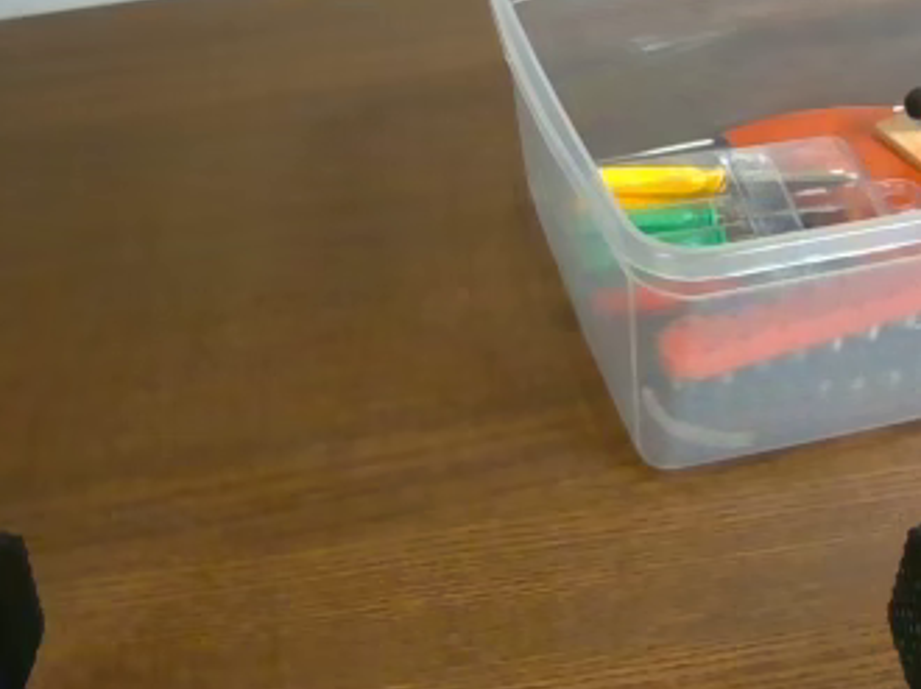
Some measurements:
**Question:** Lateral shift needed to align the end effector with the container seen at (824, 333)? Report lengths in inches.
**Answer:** About 3.6 inches right.

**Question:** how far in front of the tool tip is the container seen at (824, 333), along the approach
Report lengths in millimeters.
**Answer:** 132 millimeters or so.

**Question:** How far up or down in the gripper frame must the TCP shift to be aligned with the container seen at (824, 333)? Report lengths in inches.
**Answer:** Move 1.9 inches down.

